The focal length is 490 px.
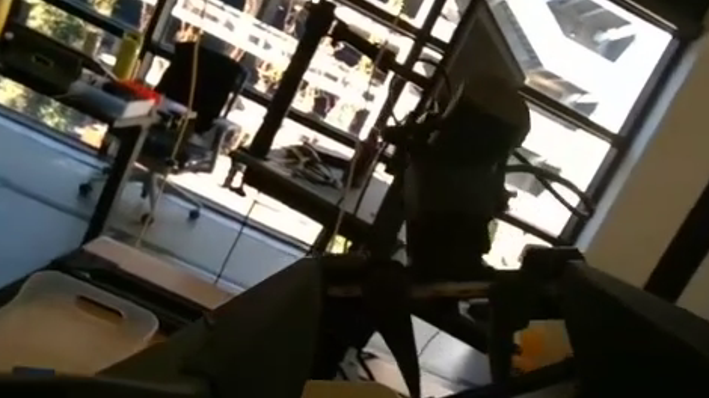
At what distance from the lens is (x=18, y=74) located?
1.756m

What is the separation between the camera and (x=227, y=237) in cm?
320.2

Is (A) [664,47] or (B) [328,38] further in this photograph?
(A) [664,47]

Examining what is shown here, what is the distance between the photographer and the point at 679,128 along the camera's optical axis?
310.0 cm

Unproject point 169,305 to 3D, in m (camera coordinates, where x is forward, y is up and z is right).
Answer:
(0.715, -0.152, -0.262)

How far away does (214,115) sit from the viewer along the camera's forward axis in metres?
3.035

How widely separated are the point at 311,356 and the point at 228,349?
3.7 centimetres

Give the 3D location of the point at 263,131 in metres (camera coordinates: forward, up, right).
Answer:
(1.195, 0.163, -0.218)

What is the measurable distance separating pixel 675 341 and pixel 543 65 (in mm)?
3685

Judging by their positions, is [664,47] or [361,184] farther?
[664,47]

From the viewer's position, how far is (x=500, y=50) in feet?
3.506

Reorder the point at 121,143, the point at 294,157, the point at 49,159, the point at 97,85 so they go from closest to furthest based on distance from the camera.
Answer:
the point at 294,157
the point at 97,85
the point at 121,143
the point at 49,159

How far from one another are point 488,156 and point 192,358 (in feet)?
1.061

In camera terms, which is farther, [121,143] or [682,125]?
[682,125]

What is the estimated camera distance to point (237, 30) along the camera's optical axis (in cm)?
324.6

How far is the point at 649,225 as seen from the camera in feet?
10.616

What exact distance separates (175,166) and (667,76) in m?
3.290

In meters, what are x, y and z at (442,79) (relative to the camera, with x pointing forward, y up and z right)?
(0.899, 0.224, 0.166)

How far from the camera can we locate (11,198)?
251.3 cm

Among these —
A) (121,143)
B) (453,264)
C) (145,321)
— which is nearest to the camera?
(453,264)

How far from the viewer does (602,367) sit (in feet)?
0.265

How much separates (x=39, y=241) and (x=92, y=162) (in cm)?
116.0

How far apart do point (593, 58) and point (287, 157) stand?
2.909m
